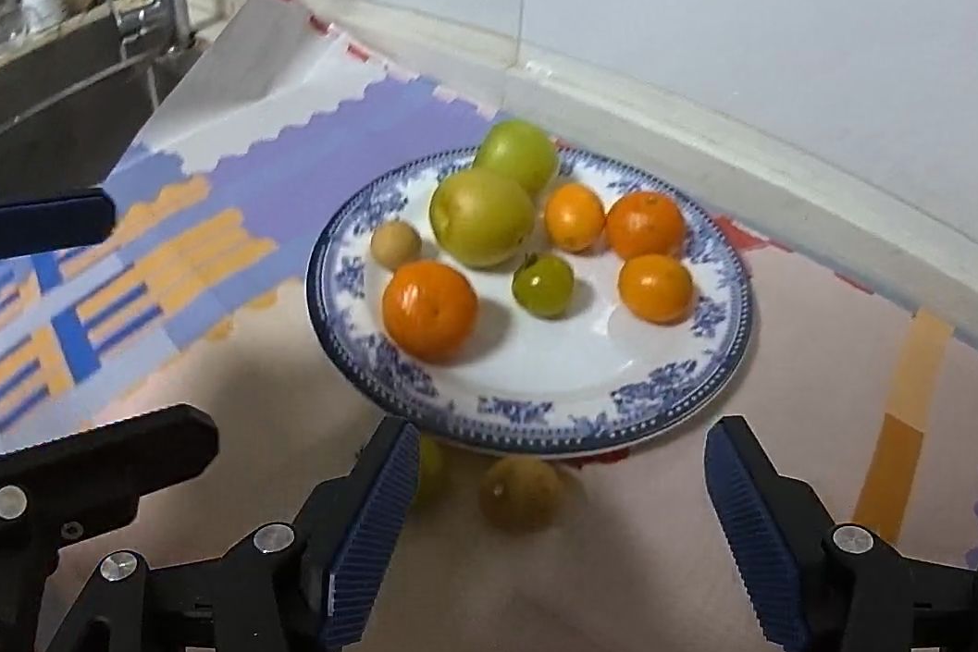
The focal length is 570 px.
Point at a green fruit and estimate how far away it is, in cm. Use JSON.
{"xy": [479, 209], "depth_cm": 26.0}
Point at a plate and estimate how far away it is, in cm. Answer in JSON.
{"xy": [592, 380], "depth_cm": 23.8}
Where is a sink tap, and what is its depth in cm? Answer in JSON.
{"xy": [161, 21], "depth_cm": 51.7}
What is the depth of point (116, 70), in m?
0.518
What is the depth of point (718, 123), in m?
0.324
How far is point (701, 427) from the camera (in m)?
0.229
